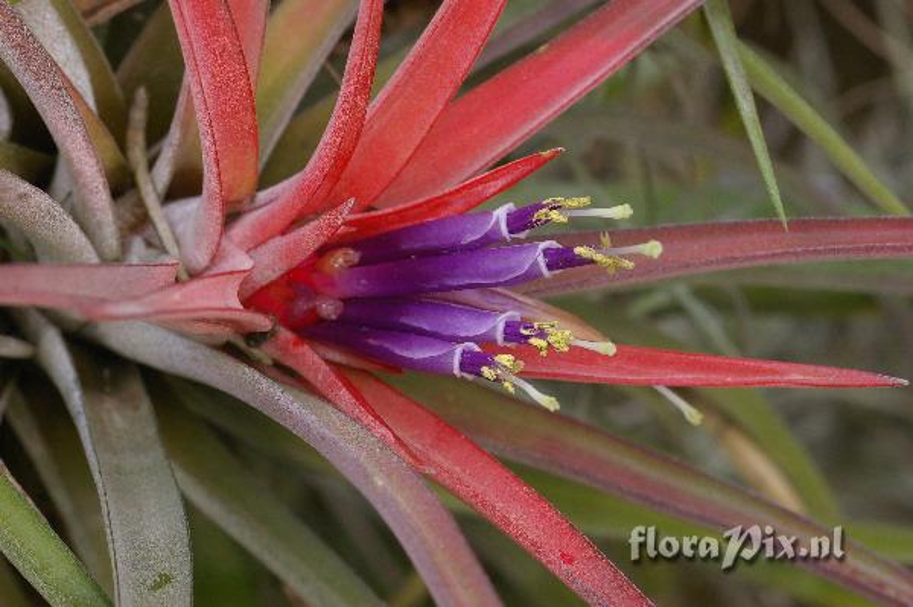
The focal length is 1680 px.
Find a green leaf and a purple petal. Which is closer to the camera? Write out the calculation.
Green leaf: pixel (817, 130), depth ≈ 29.3 cm
Purple petal: pixel (439, 273), depth ≈ 25.6 cm
Depths: 25.6 < 29.3
Closer: purple petal
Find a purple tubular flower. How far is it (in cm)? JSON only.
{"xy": [437, 265], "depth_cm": 25.6}
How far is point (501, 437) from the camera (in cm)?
29.0
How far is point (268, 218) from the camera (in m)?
0.26
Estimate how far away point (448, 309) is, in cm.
25.8
